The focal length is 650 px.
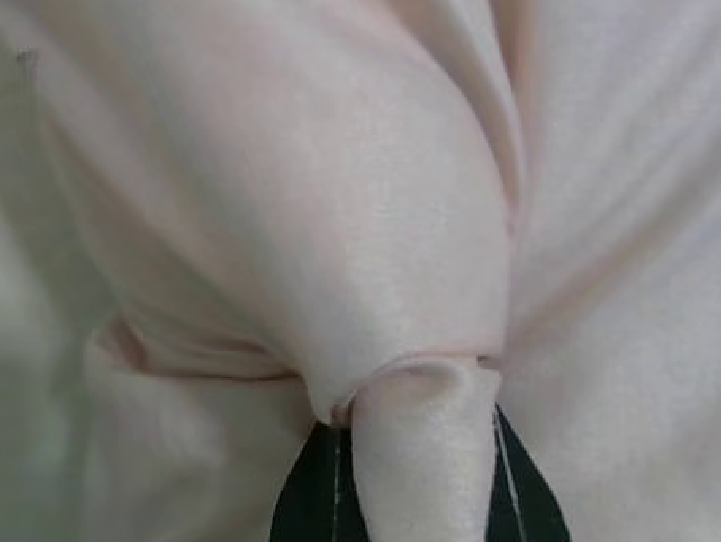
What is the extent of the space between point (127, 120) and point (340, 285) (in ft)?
0.13

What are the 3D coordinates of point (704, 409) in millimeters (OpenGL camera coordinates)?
(52, -21, -97)

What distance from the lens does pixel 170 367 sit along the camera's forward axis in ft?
0.38

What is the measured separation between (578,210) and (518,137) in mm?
15

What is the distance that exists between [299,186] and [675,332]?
0.208 ft

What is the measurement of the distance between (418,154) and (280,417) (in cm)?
5.0

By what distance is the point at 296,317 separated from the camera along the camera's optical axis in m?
0.07

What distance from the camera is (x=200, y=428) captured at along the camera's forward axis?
0.365 ft

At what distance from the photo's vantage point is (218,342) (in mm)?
106

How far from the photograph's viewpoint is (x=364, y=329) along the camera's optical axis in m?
0.07

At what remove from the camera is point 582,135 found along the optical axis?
0.10 m

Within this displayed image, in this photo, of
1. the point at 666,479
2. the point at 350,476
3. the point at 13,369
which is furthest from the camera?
the point at 13,369

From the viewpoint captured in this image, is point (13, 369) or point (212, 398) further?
point (13, 369)

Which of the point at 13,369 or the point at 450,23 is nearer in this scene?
the point at 450,23

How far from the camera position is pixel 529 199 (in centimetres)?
9.6

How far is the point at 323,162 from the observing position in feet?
0.24

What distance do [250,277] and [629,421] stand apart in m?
0.06

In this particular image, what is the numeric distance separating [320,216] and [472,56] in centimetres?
3.5

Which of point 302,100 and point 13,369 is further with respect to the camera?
point 13,369

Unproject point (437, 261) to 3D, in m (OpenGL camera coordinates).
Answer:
(0.009, 0.001, -0.075)

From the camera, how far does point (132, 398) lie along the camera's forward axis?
0.392ft

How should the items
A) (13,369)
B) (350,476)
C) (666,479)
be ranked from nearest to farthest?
(350,476), (666,479), (13,369)

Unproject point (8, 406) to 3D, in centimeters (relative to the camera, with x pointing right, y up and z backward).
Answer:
(-9.6, -3.7, -17.4)
